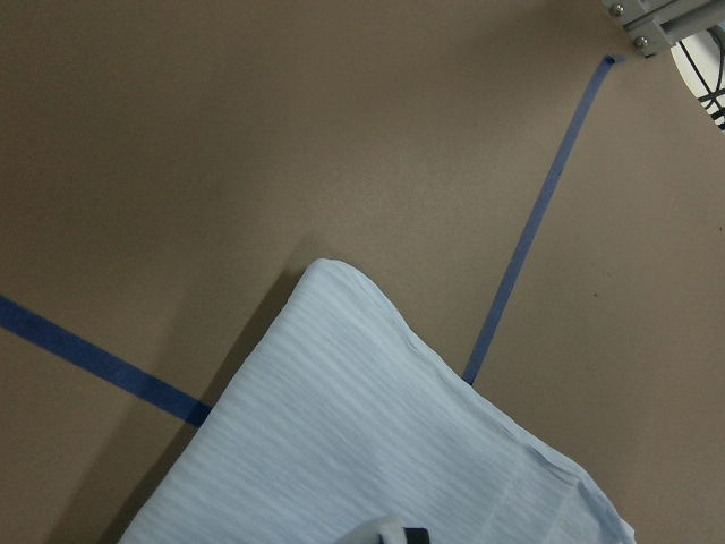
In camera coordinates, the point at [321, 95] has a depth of 27.2 cm.
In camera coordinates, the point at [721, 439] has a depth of 42.7 cm.
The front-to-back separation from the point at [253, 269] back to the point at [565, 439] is 9.3 cm.
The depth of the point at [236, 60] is 25.1 cm.
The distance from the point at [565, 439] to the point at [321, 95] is 26.0 cm.
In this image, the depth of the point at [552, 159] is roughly 35.1 cm.
